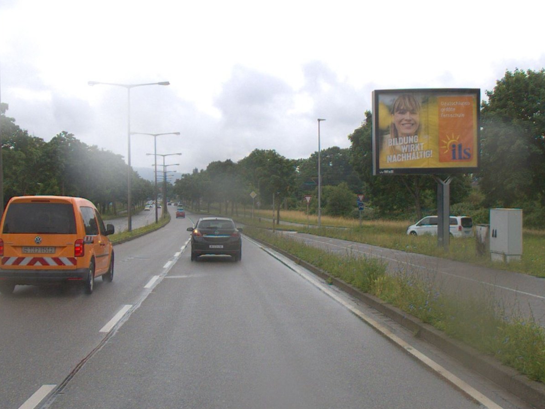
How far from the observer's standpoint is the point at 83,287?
42.8ft

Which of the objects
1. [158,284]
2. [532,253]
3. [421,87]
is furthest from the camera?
[421,87]

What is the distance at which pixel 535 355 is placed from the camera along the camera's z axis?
6648 millimetres

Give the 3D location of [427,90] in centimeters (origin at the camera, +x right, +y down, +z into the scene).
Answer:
(540, -378, 2599)

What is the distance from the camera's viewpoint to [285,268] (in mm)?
20531

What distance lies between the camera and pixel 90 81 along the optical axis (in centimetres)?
5063

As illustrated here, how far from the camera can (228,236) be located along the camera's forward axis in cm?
2367

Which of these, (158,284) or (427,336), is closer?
(427,336)

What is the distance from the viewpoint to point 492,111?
53662mm

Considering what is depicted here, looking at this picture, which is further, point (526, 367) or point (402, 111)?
point (402, 111)

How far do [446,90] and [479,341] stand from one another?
1914 cm

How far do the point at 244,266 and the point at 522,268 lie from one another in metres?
7.85

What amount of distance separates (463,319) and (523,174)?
46.8 m

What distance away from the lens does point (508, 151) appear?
2076 inches

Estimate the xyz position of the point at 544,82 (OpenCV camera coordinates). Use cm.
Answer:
(1966, -839, 5420)

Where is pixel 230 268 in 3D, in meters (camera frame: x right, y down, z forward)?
(-1.15, 1.69, 20.31)

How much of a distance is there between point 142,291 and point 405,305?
530 centimetres

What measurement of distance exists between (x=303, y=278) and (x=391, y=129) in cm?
996

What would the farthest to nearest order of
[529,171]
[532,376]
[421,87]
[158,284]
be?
1. [529,171]
2. [421,87]
3. [158,284]
4. [532,376]

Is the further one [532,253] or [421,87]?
[421,87]

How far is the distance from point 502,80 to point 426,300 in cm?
4985

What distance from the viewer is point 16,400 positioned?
5925 mm

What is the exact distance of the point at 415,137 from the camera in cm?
2599
